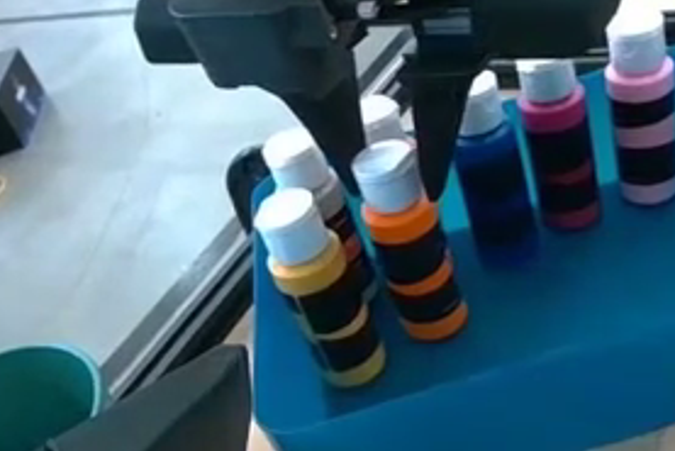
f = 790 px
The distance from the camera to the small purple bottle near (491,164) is 384 millimetres.
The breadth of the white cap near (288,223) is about 25 millimetres.
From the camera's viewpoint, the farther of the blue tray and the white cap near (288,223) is the white cap.
